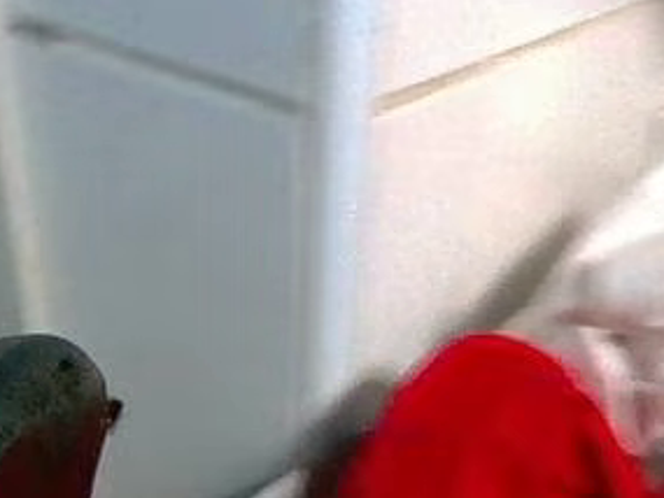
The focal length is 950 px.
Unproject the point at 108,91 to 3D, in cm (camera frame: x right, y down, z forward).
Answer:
(-6.9, -4.8, 29.1)

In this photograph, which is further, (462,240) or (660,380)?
(462,240)

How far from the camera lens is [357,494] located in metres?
0.230

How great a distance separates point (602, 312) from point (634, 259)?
16 mm

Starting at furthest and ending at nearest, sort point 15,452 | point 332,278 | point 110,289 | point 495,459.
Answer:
point 110,289, point 332,278, point 495,459, point 15,452

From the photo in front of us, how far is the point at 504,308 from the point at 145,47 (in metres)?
0.170

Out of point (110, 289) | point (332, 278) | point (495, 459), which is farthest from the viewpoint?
point (110, 289)

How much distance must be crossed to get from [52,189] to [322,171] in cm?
11.9

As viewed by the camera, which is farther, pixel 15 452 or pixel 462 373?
pixel 462 373

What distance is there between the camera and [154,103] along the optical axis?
0.281 m

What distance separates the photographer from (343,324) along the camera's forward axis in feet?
0.930

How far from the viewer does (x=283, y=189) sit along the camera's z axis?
262mm

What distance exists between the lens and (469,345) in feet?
0.794

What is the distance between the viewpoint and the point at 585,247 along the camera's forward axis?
0.849ft

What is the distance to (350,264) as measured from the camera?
27.7 centimetres

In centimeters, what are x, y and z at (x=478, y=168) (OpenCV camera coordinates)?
(4.9, -2.6, 31.4)

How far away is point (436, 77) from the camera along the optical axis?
27.7 centimetres

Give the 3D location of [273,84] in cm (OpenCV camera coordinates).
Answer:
(-1.5, -4.3, 25.0)

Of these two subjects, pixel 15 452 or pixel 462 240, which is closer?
pixel 15 452

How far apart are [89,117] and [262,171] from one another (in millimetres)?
72

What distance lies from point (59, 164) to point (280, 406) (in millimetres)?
113

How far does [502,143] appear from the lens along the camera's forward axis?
320mm
